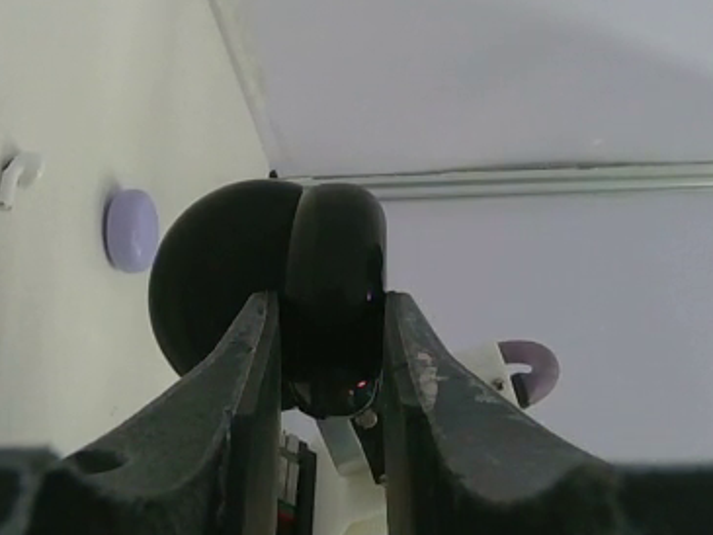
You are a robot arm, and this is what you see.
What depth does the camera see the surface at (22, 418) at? roughly 0.329 metres
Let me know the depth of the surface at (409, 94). roughly 0.873 metres
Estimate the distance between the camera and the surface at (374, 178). roughly 1.067 metres
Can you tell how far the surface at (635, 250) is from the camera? roughly 1.031 metres
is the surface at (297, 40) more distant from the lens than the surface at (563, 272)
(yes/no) no
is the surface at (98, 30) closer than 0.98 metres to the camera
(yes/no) yes
